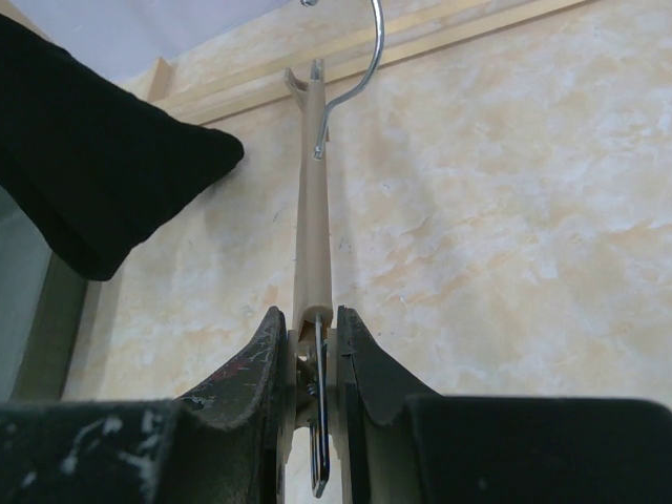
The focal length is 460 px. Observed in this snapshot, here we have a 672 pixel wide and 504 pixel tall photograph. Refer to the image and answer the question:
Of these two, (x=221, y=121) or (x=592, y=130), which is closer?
(x=592, y=130)

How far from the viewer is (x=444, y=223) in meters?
0.364

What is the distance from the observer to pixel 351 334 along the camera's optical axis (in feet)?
0.373

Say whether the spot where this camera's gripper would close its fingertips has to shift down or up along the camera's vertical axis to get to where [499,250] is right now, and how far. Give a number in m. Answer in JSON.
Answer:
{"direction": "up", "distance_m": 0.023}

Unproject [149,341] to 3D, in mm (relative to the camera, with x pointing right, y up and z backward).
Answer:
(-178, -86, -429)

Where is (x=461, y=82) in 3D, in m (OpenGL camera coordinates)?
(0.117, 0.158, -0.424)

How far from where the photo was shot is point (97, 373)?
438 millimetres

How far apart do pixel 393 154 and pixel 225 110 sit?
0.230 m

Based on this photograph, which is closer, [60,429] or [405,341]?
[60,429]

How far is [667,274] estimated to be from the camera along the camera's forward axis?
0.939 ft

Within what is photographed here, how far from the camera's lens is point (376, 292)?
1.181ft

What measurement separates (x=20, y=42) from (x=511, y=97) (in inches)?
14.67

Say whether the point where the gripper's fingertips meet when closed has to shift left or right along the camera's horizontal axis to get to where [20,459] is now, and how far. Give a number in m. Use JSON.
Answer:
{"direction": "left", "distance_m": 0.017}

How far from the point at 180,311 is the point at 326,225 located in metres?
0.296

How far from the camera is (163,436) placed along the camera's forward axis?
3.3 centimetres

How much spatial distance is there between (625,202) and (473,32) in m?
0.224

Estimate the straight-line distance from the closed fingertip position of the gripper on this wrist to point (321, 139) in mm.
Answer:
110

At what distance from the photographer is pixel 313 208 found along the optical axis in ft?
0.610

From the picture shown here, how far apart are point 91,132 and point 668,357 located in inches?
15.96

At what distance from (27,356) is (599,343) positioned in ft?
1.502

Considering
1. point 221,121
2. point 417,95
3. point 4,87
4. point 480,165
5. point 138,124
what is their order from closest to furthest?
point 4,87, point 138,124, point 480,165, point 417,95, point 221,121

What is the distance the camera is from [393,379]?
3.41 inches

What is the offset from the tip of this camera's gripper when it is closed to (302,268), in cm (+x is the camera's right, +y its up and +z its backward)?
(-0.7, 1.6, -1.4)

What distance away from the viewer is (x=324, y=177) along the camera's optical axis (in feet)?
0.675

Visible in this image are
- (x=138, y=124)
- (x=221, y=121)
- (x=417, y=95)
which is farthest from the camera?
(x=221, y=121)

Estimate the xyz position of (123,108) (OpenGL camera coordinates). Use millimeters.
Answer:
(-160, 108, -339)

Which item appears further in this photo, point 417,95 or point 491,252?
point 417,95
